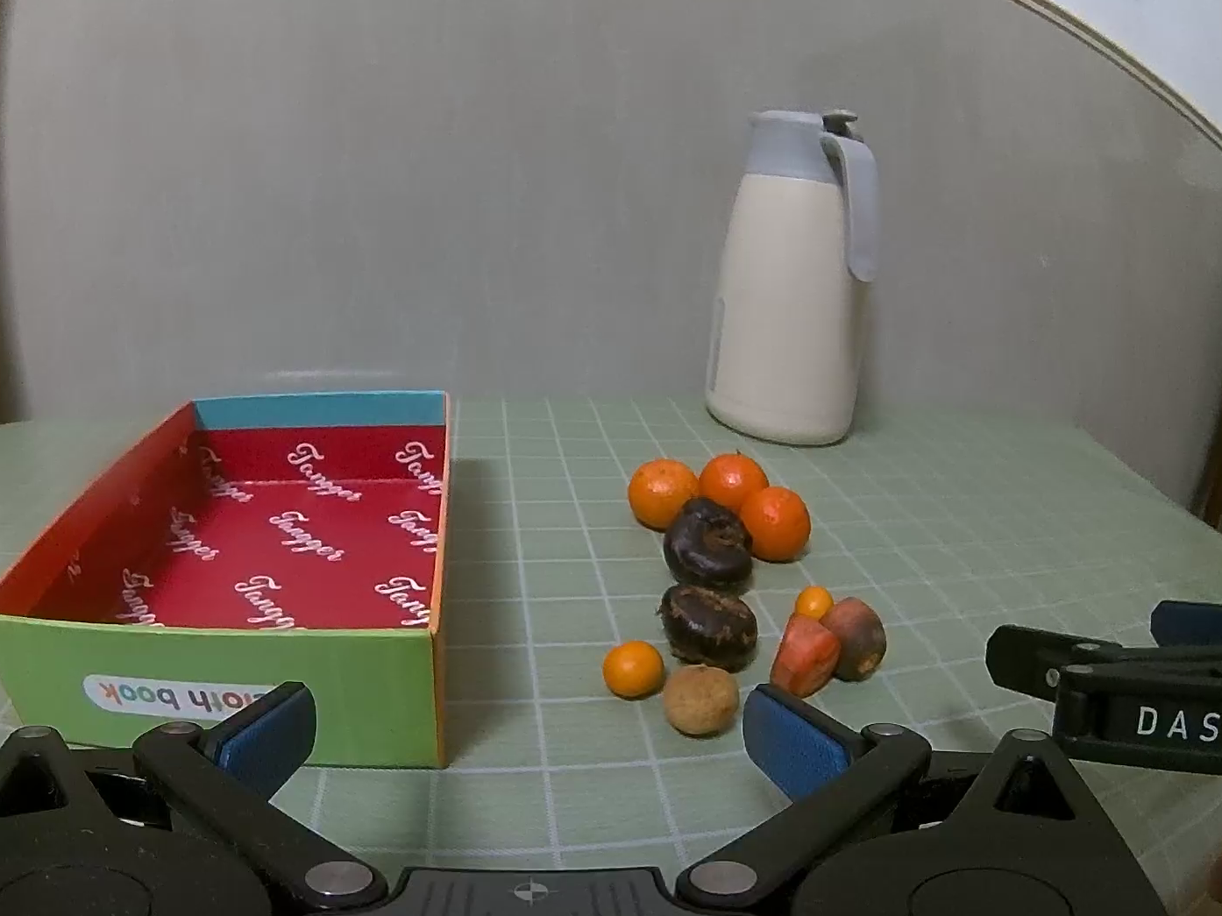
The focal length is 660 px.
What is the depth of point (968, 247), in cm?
53.1
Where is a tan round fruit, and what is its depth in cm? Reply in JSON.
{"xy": [699, 694], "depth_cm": 21.0}
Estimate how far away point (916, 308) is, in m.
0.563
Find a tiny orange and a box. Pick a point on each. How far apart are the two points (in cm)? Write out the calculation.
Tiny orange: at (631, 671), depth: about 23.2 cm
Box: at (261, 544), depth: about 32.1 cm
Difference in the image plane: about 18.2 cm
Depth difference = 32.1 - 23.2 = 8.9 cm
Total distance = sqrt(difference in the image plane^2 + depth difference^2) = sqrt(18.2^2 + 8.9^2) = 20.3 cm
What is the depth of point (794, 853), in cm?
6.4
